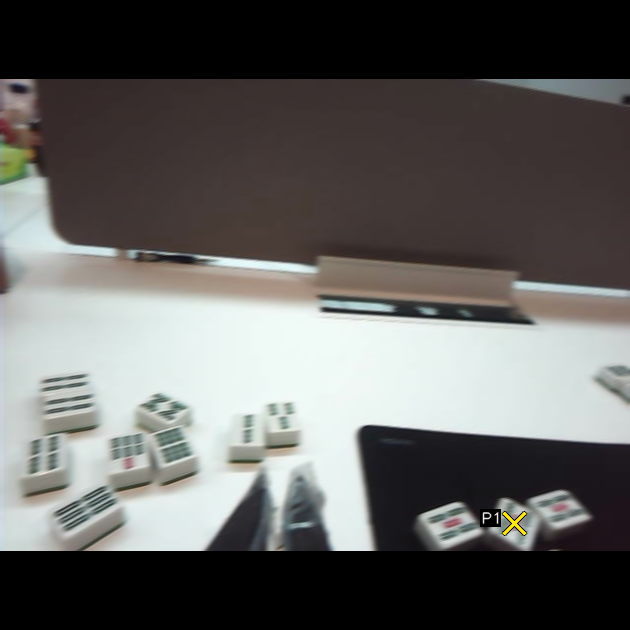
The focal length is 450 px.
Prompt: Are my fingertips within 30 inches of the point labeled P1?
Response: yes

